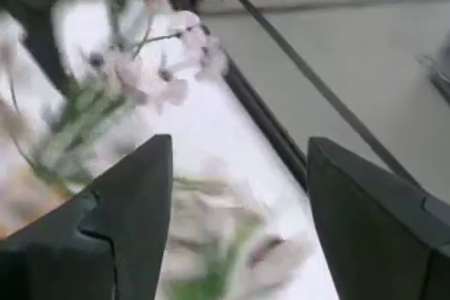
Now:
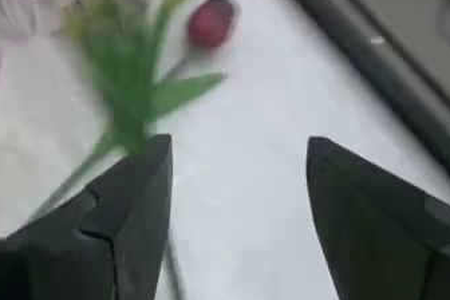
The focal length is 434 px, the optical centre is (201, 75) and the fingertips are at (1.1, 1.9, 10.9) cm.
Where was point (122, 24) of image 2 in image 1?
[203, 260]
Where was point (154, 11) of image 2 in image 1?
[225, 247]
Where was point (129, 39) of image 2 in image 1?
[207, 269]
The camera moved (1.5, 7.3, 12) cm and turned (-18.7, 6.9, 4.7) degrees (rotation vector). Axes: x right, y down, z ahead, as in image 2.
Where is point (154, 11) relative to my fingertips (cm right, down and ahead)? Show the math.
In image 1: (225, 247)
Lens distortion: small
Without the rotation = (225, 247) rotated by (18.7, -6.9, -4.7) degrees = (180, 97)
Shift in y = 97 - 11 = 86 px
Pixels from centre = 97 - 75 = 22 px
Depth = (focal length × move down - pixels from centre × move ahead) / shift = (434 × 7.3 - 22 × 12) / 86 = (3168.2 - 264) / 86 = 2904.2 / 86 = 33.8 cm
Right of the camera = (x - centre x) × depth / focal length = (154 - 201) × 33.8 / 434 = -3.7 cm
Down from the camera = (y - centre y) × depth / focal length = (11 - 75) × 33.8 / 434 = -5.0 cm
From the fingertips = (right, down, depth) - fingertips = (-3.7, -5.0, 33.8) - (1.1, 1.9, 10.9) = (-4.8, -6.9, 22.9) cm
Between the fingers? no
